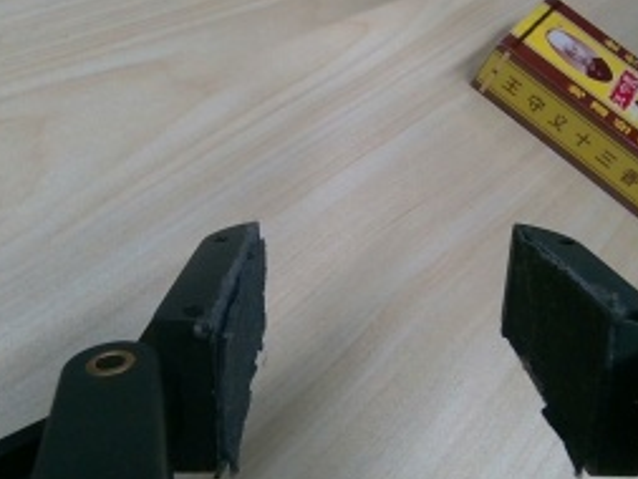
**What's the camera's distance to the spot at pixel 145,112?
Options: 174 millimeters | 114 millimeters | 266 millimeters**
174 millimeters

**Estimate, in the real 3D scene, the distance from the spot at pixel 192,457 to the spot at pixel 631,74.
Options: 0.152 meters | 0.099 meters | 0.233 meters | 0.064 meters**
0.233 meters

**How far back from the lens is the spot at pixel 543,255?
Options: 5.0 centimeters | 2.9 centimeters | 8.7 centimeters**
8.7 centimeters

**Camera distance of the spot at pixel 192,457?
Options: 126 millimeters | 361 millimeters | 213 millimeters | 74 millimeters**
74 millimeters

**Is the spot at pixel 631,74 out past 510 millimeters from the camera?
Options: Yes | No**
No

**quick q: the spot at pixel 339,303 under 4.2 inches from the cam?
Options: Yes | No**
No

